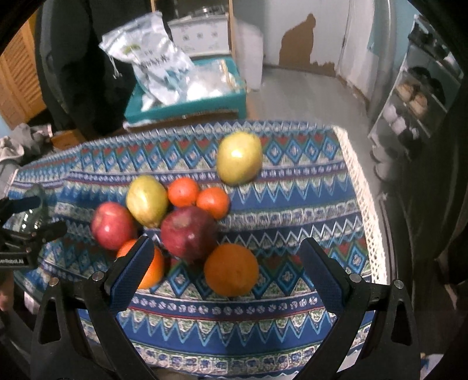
Measure the width of the yellow-green fruit at pixel 239,160 from the image.

I'd put it at 6.4 centimeters.

Let me know the depth of the yellow-green fruit at pixel 239,160.

24.1 centimeters.

What's the range from the camera to the small orange at pixel 213,199?

Close to 23.7 centimeters.

